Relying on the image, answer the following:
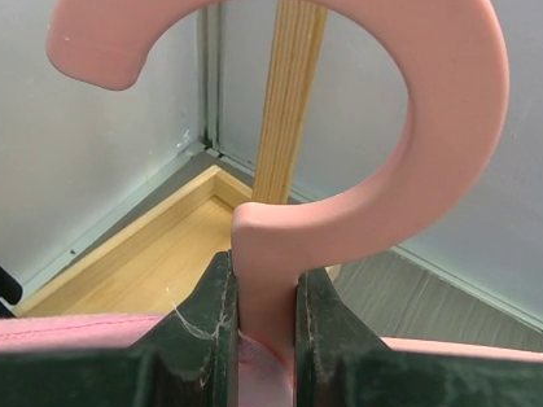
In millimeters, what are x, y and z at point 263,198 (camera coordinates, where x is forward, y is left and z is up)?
(654, 10, 6)

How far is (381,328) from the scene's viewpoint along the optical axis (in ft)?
2.140

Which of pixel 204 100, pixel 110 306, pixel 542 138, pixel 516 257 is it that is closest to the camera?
pixel 542 138

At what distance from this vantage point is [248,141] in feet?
2.862

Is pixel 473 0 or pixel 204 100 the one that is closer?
pixel 473 0

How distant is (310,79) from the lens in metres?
0.501

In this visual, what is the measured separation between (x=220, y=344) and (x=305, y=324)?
18 mm

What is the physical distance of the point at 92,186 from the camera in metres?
0.700

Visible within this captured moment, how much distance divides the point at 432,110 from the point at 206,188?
67.5cm

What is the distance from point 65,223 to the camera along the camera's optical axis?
0.687m

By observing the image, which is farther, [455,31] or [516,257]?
[516,257]

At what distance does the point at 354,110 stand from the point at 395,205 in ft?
2.062

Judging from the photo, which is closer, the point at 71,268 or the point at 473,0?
the point at 473,0

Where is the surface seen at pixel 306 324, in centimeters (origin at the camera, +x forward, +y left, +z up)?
(9.3, -0.6, -2.2)

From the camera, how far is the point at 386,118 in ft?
2.251

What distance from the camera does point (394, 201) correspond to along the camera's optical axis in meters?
0.098

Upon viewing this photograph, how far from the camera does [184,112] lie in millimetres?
816

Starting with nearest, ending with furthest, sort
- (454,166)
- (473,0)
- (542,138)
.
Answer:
(473,0), (454,166), (542,138)

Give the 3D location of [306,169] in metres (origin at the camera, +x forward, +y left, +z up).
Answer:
(0.828, -0.057, 0.056)

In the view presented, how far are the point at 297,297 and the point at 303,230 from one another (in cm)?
1.7

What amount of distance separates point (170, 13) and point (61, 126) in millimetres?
573

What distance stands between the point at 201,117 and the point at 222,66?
101mm

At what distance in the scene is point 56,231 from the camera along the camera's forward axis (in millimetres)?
678
